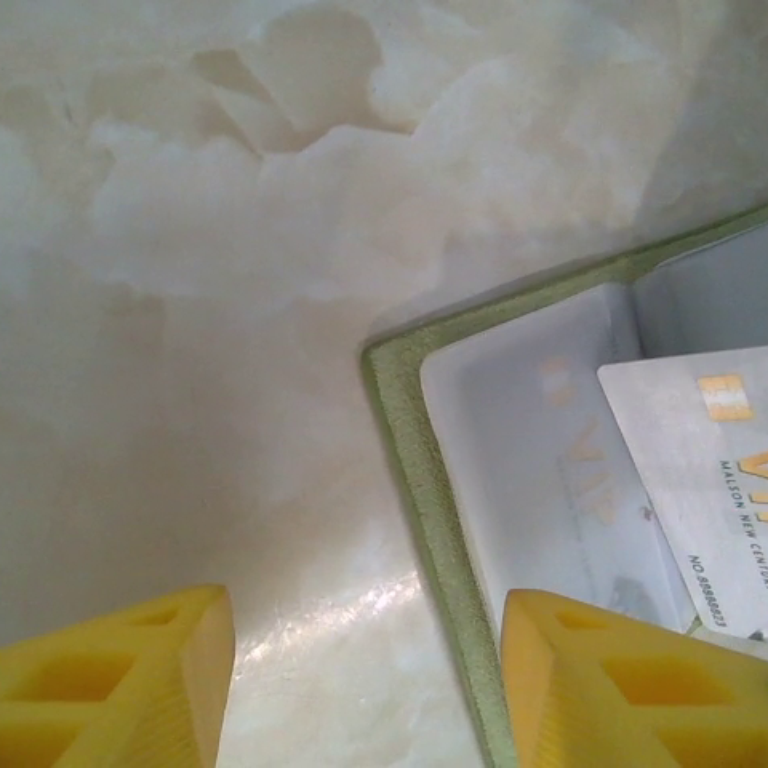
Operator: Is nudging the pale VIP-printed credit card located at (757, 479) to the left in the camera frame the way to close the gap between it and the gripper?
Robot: yes
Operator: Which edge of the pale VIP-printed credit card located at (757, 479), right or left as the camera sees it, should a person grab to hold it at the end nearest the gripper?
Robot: left
